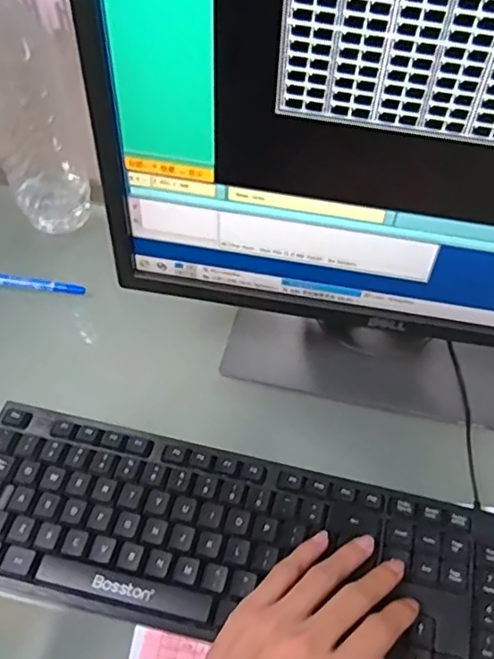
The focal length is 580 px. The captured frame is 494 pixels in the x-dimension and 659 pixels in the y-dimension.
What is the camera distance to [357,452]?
18.22 inches

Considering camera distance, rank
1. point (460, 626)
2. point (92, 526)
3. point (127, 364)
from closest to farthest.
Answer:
1. point (460, 626)
2. point (92, 526)
3. point (127, 364)

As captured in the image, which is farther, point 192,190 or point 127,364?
point 127,364

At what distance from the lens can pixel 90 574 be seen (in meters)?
0.37

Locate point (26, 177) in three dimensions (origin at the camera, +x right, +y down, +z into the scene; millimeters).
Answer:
(-212, -145, 588)

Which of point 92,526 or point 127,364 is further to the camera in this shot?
point 127,364

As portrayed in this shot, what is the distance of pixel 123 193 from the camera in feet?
1.29

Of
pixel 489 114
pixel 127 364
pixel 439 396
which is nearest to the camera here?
pixel 489 114

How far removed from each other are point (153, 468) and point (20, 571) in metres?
0.10

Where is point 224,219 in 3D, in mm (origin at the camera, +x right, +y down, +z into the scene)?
(-14, -72, 394)

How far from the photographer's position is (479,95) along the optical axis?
0.31 metres

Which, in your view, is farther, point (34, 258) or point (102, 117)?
point (34, 258)

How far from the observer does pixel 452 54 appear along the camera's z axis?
0.30 m

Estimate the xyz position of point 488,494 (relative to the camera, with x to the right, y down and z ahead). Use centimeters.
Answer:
(18.7, 12.8, 43.5)

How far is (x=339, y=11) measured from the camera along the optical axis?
0.965 ft

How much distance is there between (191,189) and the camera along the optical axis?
0.38m

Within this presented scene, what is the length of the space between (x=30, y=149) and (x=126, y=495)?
0.35 meters

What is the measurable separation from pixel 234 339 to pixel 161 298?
0.572ft

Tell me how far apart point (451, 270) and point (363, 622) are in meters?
0.23

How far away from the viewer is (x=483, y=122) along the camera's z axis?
316 mm

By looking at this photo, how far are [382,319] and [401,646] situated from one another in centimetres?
21.7

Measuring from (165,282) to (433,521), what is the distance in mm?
258

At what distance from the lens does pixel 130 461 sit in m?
0.41
